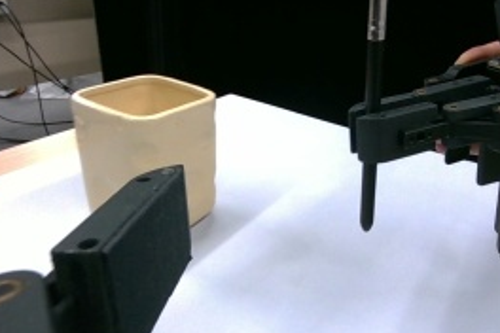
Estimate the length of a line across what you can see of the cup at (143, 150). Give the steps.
Real size ~ 9.8 cm
Opposite edges: (78, 150), (214, 150)
Apparent size = 214 - 78 = 136 px
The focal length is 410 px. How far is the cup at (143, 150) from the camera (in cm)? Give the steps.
Depth = focal length * real size / apparent size = 410 * 9.8 / 136 = 29.5 cm
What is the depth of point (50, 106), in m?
1.66
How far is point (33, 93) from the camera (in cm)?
164.2
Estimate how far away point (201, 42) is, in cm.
132.5
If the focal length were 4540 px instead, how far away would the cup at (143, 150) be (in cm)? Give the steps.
Depth = focal length * real size / apparent size = 4540 * 9.8 / 136 = 327.1 cm
